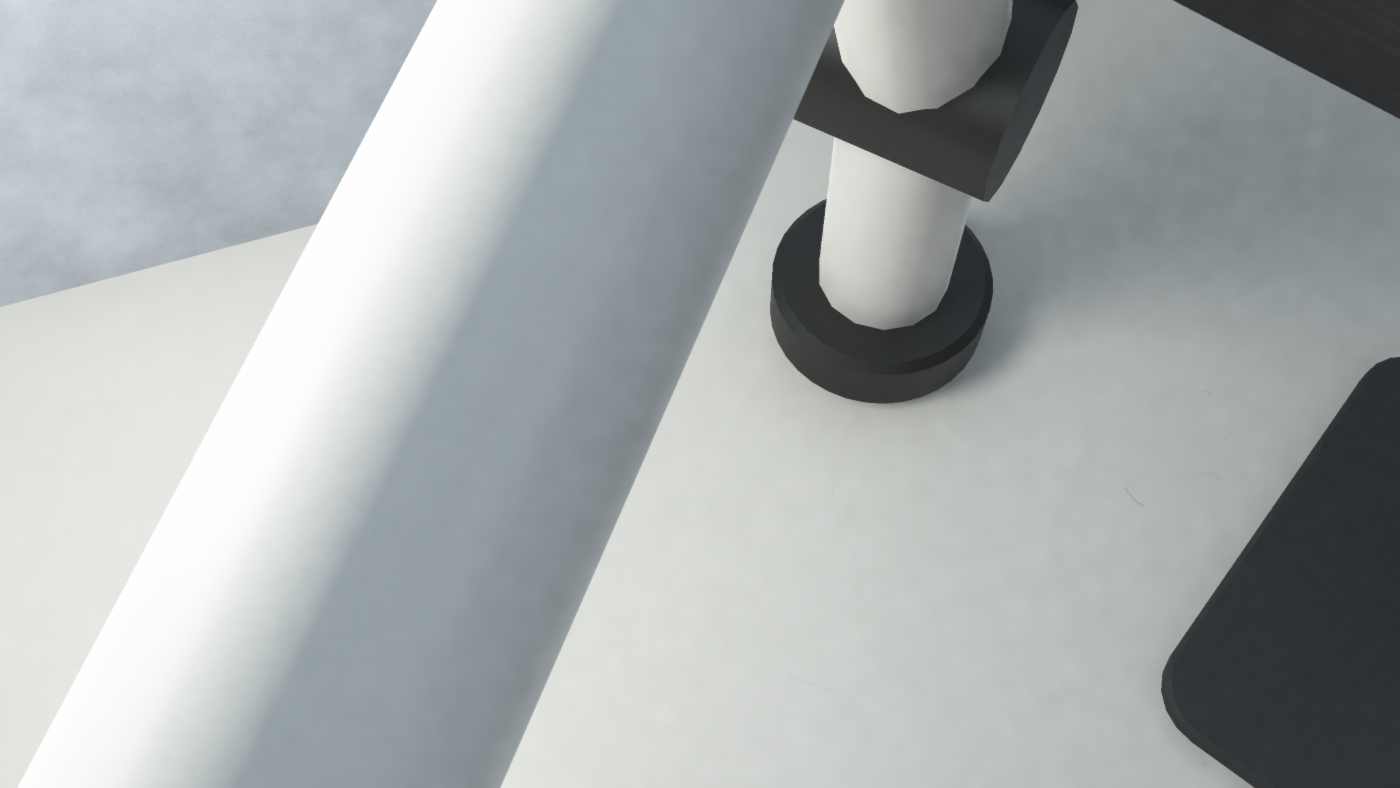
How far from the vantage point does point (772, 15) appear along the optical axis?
20.9cm

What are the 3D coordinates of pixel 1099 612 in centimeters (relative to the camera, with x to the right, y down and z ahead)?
(17.0, 9.3, 59.9)

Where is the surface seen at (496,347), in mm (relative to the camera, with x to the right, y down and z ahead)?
(-27, -6, 184)

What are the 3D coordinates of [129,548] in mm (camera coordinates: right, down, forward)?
(-250, 68, 616)

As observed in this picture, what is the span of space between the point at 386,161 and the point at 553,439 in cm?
4.6

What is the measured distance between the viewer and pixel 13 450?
25.16 inches

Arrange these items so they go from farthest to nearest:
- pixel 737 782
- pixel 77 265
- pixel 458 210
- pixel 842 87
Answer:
pixel 77 265
pixel 737 782
pixel 842 87
pixel 458 210

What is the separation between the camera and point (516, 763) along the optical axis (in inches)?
22.49

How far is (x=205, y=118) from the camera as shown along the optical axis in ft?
2.005

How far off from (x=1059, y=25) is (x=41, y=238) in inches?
17.99

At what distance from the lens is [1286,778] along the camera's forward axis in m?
0.556

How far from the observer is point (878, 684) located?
585 mm

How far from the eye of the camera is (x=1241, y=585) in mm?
594

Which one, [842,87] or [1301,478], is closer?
[842,87]

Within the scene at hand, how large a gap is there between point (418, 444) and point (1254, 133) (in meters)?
0.640

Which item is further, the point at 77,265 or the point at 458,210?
the point at 77,265

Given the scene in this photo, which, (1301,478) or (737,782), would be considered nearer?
(737,782)

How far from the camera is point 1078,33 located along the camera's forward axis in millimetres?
749

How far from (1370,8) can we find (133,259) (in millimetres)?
919

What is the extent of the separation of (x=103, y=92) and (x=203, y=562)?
0.466 m

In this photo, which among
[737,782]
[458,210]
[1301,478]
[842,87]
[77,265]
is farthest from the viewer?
[77,265]

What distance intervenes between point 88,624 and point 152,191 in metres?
0.195

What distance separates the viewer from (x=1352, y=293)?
26.45 inches
